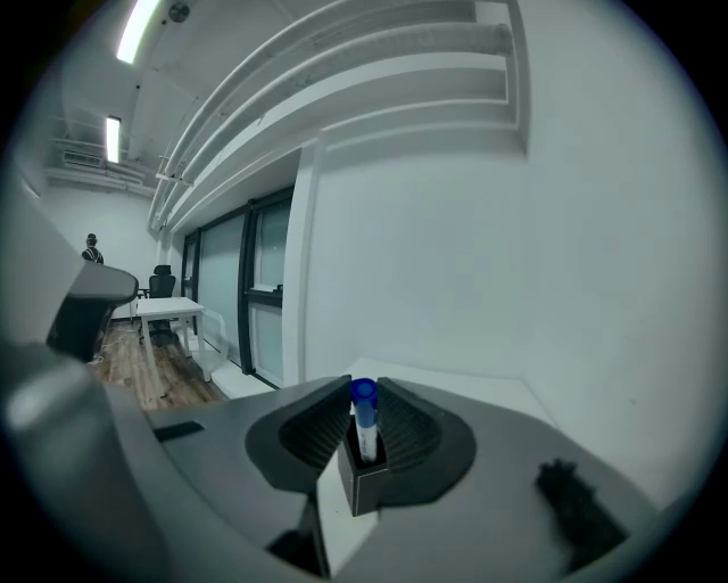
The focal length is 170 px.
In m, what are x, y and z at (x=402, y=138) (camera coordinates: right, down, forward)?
(0.159, -0.651, 0.581)

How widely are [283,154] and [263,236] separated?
777 mm

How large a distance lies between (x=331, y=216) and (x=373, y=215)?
201mm

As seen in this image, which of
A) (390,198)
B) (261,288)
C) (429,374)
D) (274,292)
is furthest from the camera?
(261,288)

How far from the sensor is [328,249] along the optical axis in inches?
28.46

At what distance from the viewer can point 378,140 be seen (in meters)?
0.623

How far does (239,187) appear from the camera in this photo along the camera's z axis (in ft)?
3.578

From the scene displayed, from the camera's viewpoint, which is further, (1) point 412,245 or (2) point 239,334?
(2) point 239,334

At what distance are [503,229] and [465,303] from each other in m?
0.281

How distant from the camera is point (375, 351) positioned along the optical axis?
2.112 feet

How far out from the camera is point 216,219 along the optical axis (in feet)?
5.663

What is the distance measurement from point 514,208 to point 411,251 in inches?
15.66

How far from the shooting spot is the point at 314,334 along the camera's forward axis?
0.760 m

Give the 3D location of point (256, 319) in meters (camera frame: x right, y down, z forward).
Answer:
(-0.993, 0.263, 1.412)

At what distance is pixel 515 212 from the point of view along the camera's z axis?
17.15 inches

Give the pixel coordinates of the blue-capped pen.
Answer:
(362, 416)

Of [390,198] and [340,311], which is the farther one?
[340,311]

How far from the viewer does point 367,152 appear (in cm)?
64.3
